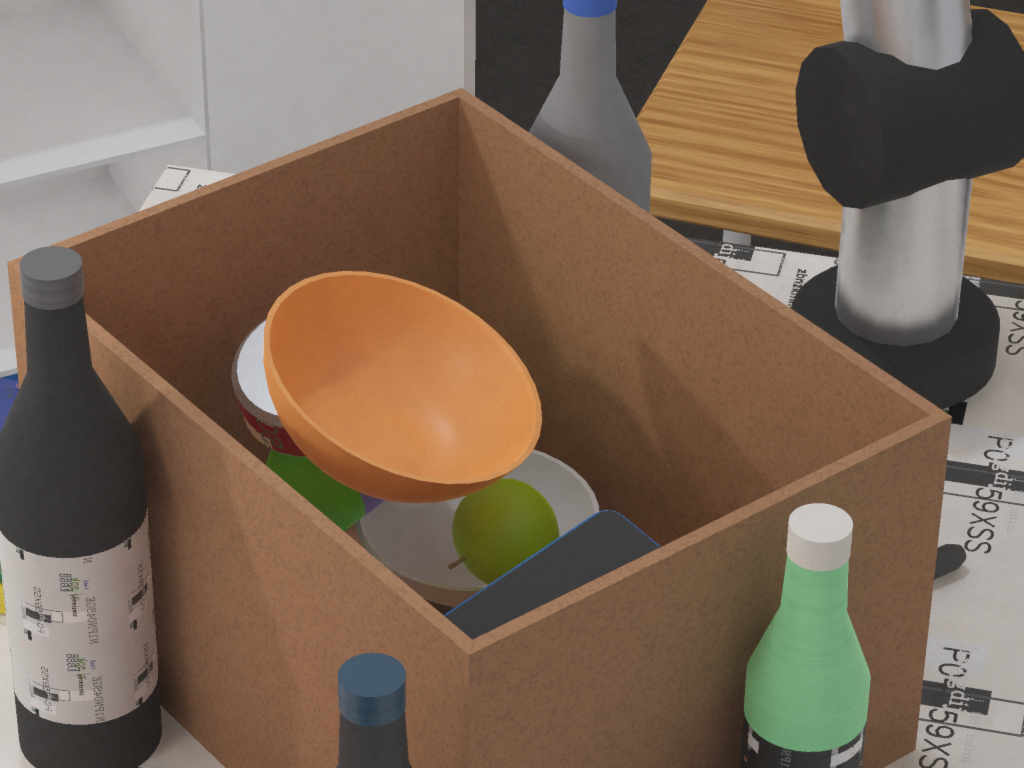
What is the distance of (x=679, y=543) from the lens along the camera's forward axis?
5.068 feet

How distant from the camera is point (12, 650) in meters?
1.705

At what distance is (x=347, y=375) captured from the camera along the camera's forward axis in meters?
1.763

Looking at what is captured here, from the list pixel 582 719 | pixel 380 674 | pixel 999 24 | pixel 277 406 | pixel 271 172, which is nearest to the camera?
pixel 380 674

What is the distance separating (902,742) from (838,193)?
1.198 feet

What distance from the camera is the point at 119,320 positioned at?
5.881 feet

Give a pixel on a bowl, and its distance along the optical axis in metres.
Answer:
(397,387), 1.771 metres

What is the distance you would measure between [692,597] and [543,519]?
0.726 ft

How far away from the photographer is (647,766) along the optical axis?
1.607 meters

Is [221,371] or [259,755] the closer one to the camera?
[259,755]

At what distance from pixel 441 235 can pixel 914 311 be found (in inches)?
11.61

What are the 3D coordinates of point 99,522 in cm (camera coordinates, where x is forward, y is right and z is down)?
(163.6, -20.5, 6.9)

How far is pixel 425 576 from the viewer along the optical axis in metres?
1.861

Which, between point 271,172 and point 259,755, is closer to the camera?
point 259,755

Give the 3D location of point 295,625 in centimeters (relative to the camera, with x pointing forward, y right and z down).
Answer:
(161.0, -10.6, 11.8)

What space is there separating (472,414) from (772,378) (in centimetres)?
16.2

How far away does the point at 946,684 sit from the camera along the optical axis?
5.908 feet

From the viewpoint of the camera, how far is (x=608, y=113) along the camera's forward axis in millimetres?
1854
